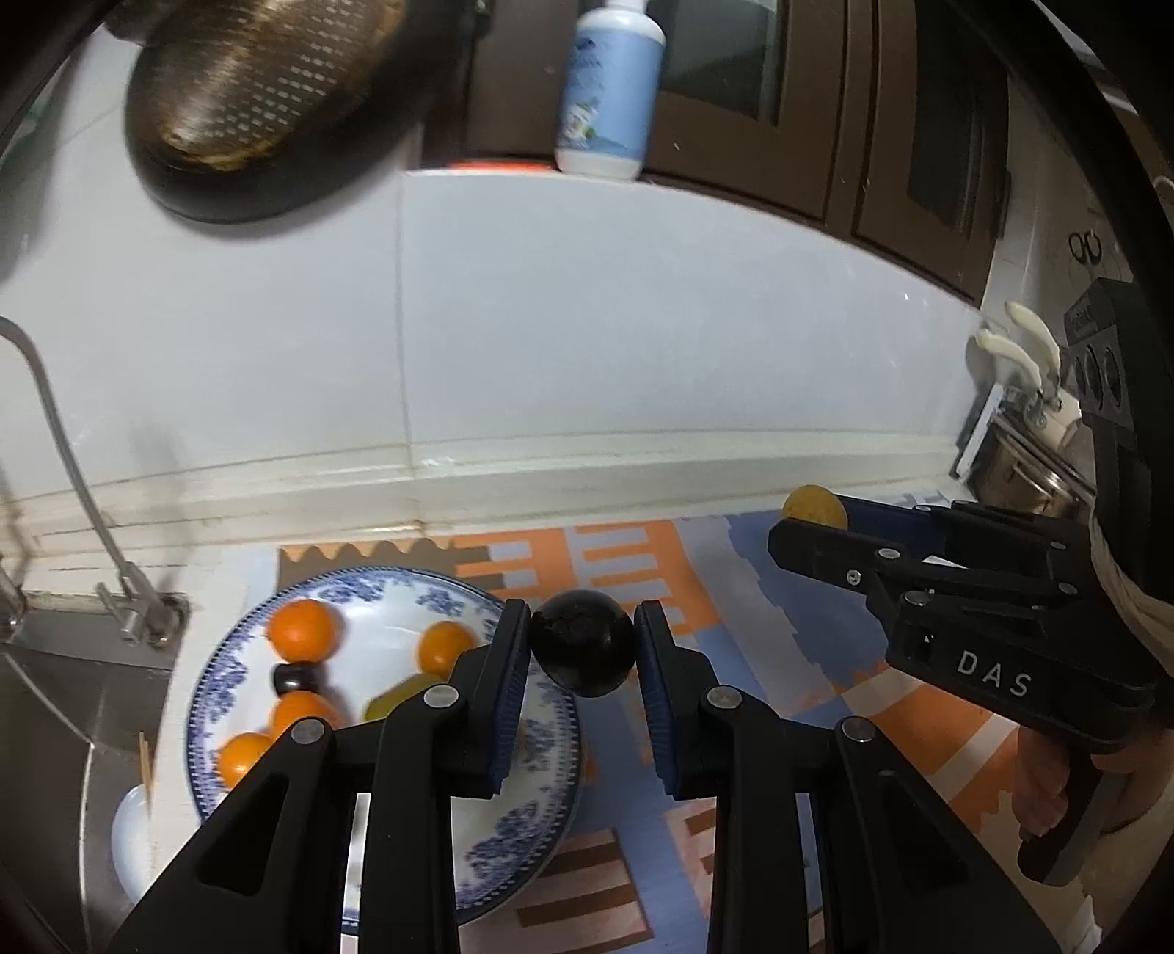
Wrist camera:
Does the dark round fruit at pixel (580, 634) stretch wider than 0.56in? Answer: Yes
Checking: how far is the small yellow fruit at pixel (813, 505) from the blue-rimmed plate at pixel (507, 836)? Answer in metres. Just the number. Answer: 0.191
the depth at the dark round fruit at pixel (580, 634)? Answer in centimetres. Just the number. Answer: 10.6
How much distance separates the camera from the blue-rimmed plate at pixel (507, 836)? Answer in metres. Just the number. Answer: 0.157
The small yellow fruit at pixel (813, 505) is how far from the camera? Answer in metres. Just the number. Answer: 0.159
